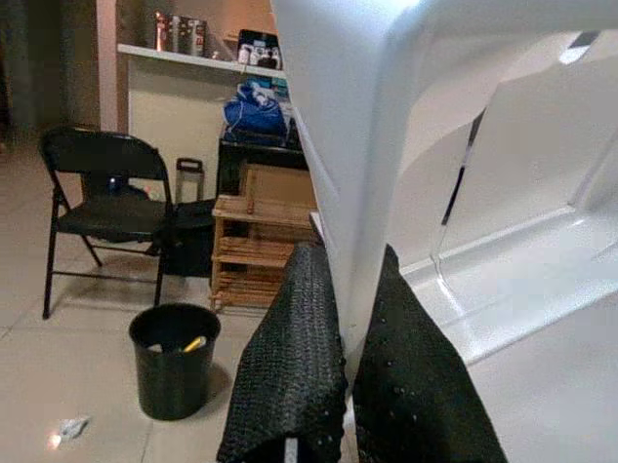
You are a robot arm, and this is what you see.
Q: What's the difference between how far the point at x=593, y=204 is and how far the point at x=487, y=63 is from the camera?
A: 18.2 cm
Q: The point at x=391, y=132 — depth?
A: 6.1 cm
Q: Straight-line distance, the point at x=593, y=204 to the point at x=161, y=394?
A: 104.1 cm
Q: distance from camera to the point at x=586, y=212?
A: 28.6 cm
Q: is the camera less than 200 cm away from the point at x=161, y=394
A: Yep
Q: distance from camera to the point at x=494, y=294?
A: 24.4 cm
